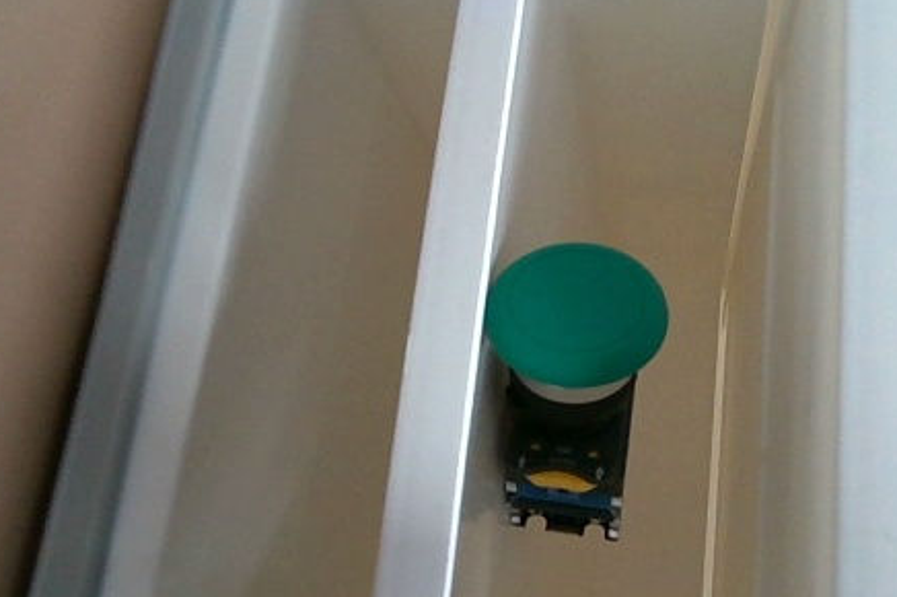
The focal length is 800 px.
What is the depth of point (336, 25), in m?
0.215
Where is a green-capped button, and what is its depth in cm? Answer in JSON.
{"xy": [577, 309], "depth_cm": 16.4}
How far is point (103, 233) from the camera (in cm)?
17.3
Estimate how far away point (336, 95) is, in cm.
21.9
